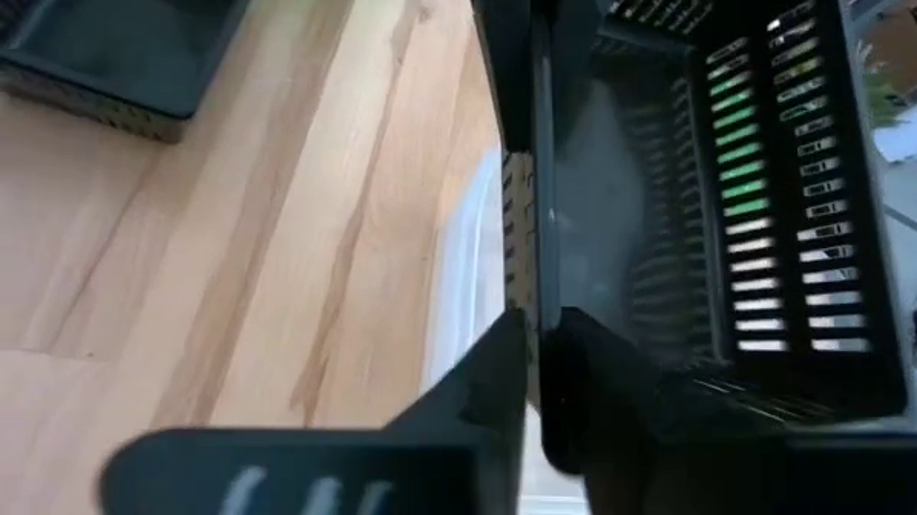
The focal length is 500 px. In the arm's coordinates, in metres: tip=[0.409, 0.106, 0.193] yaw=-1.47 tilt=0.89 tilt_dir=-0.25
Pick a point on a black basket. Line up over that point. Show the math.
Black basket: at (117, 29)
Where the gripper would land: (368, 419)
Gap right in the image ≈ -0.168 m
Gap up in the image ≈ 0.197 m
Image right, in the arm's axes = (cos(yaw), sin(yaw)) = (cos(-1.47), sin(-1.47)) = (0.101, -0.995)
Image up, in the arm's axes = (-sin(yaw), cos(yaw)) = (0.995, 0.101)
Move = gap right × image right + gap up × image up = -0.168 × (0.101, -0.995) + 0.197 × (0.995, 0.101) = (0.179, 0.187) m
Target = tip + move = (0.409, 0.106) + (0.179, 0.187) = (0.588, 0.293) m
Distance to move = √(0.179² + 0.187²) = 0.259 m
Lined up before moving (within 0.02 m)? 0.259 ≥ 0.02, so no
